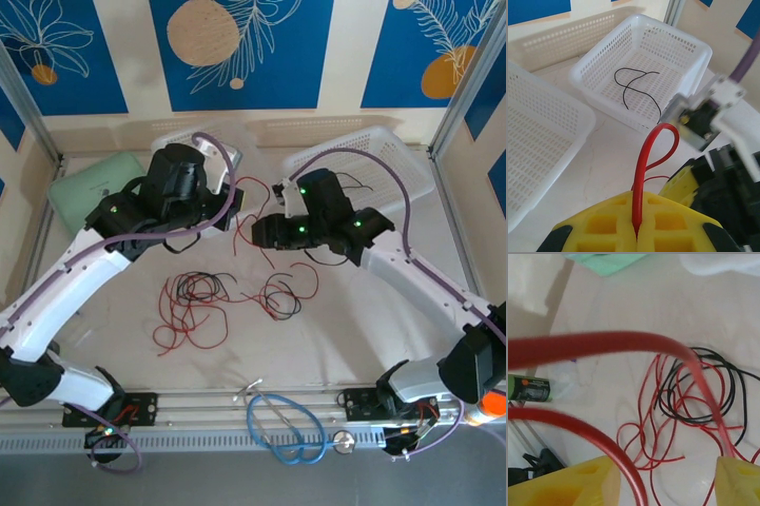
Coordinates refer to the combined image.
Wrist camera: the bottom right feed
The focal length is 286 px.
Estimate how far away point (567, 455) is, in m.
0.521
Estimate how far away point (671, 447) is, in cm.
37.8
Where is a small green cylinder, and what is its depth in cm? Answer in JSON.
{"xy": [520, 387], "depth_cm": 52.7}
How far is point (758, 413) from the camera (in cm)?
31.4
